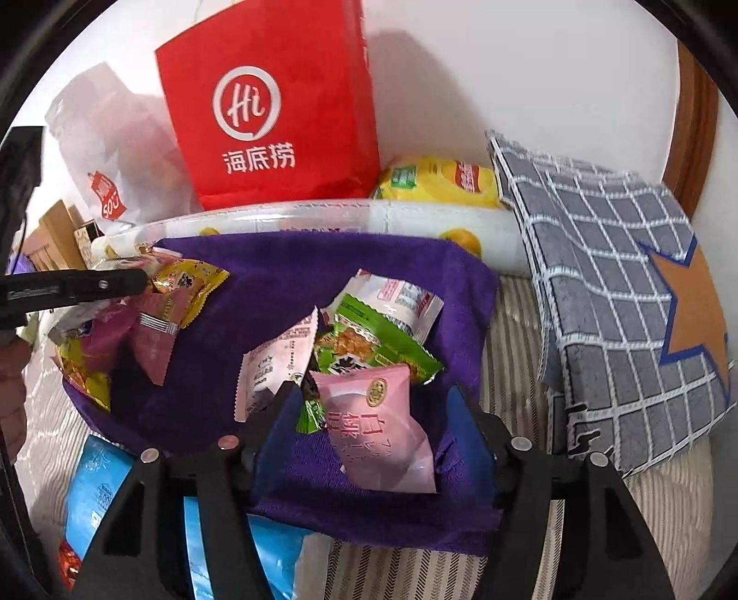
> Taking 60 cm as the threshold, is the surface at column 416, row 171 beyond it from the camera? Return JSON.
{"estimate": false}
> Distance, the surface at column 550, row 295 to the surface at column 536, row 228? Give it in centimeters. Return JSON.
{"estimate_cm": 4.9}
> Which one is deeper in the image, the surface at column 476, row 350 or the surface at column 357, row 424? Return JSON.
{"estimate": "surface at column 476, row 350"}
